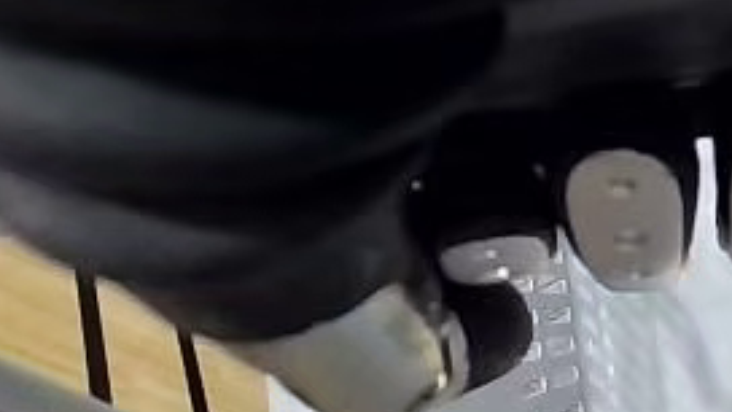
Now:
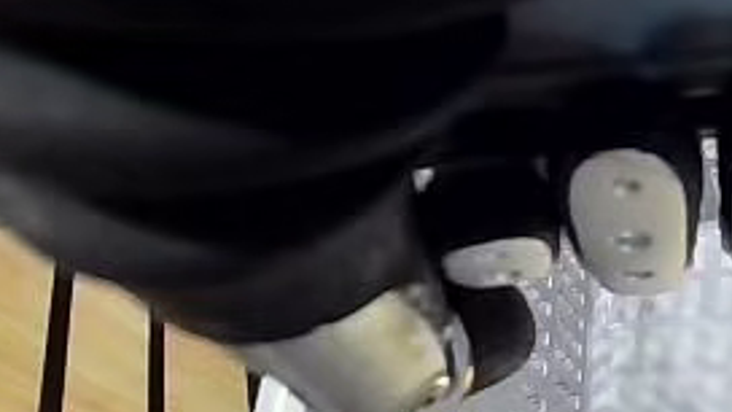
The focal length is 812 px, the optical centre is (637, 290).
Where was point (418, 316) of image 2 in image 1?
on the gripper
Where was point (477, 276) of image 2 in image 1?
on the gripper
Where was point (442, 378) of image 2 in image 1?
on the gripper
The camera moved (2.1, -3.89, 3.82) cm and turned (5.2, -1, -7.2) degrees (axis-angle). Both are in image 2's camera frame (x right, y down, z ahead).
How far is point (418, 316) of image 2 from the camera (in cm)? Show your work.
Match in image 1: it moves with the camera, so can't triangulate
Depth ≈ 8.8 cm
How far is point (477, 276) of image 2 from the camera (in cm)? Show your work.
Match in image 1: it moves with the camera, so can't triangulate
Depth ≈ 9.4 cm
